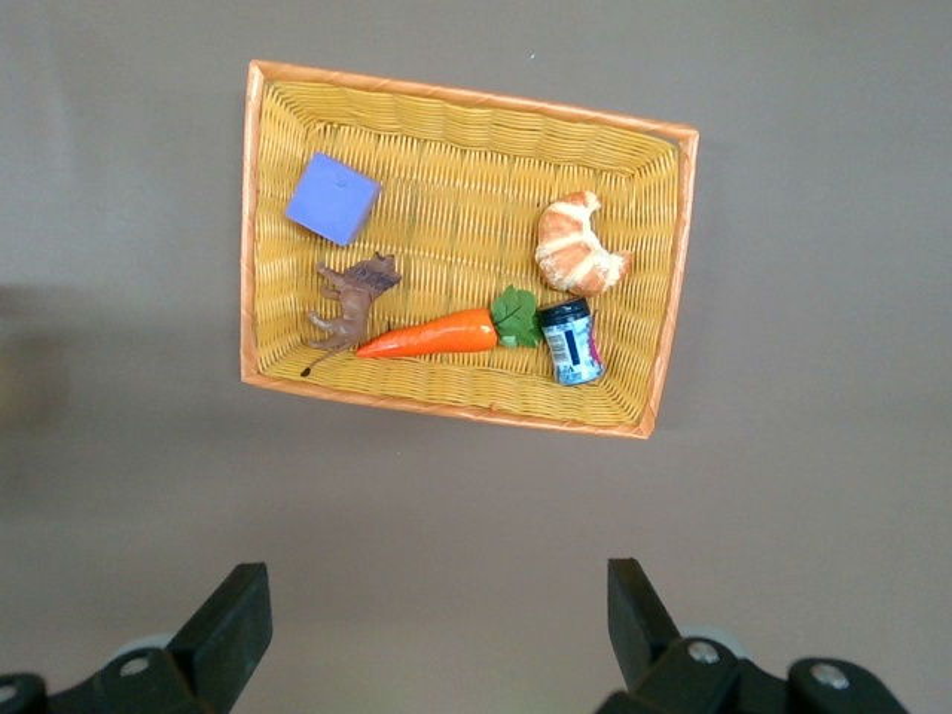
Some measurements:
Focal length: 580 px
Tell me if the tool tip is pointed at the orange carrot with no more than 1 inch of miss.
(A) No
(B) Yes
(A) No
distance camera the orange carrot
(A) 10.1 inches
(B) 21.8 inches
(B) 21.8 inches
